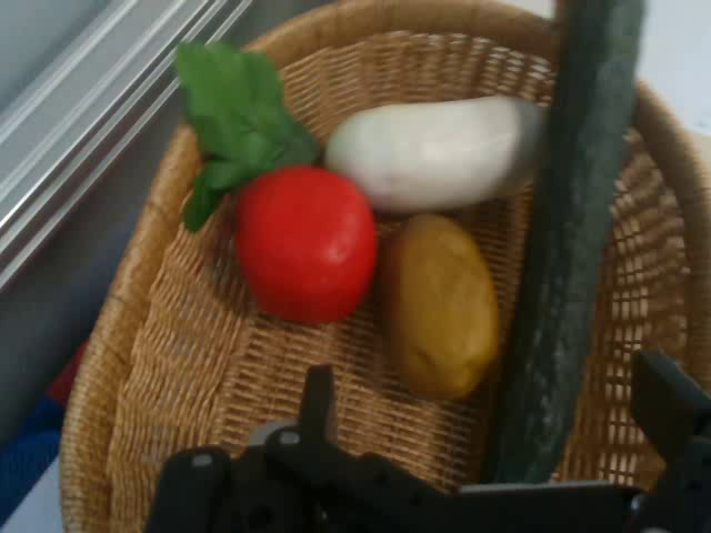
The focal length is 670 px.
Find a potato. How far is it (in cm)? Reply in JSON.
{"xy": [440, 305], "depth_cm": 29.9}
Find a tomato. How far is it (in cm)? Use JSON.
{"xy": [307, 244], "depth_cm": 29.9}
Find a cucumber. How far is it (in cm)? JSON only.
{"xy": [572, 244], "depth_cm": 30.4}
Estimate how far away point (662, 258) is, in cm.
34.8
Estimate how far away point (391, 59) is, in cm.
38.2
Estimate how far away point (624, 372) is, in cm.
33.8
